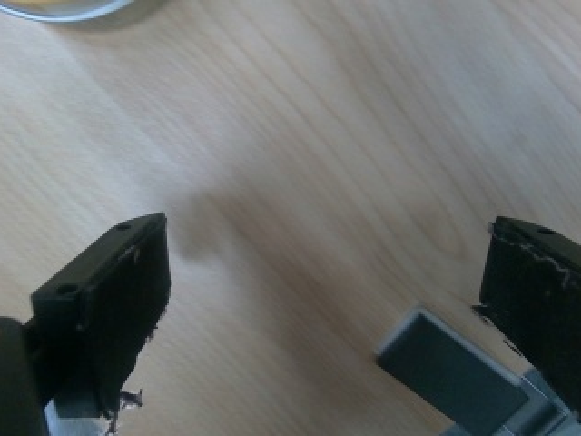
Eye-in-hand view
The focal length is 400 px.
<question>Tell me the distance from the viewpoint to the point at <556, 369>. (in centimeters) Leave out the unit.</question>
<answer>7.3</answer>
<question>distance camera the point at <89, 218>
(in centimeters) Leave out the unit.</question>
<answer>12.0</answer>
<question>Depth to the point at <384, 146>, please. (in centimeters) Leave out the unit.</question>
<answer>11.5</answer>
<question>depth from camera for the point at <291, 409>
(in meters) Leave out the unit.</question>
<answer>0.134</answer>
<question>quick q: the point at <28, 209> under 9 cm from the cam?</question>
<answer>No</answer>
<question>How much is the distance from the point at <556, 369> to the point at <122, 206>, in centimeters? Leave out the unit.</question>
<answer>11.5</answer>
